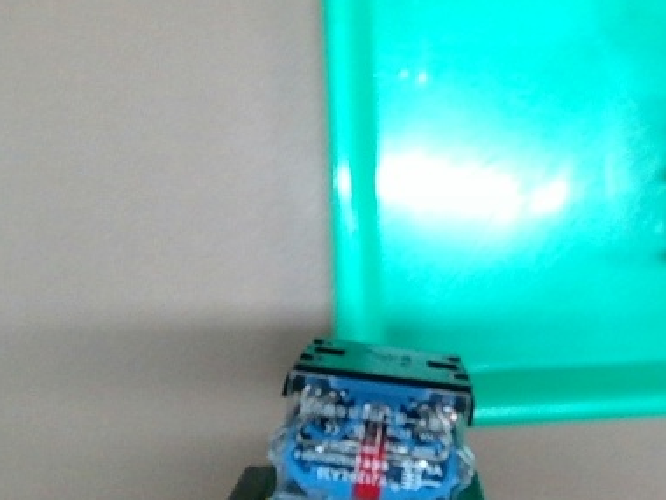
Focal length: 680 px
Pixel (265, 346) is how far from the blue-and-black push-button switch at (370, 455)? 19 cm
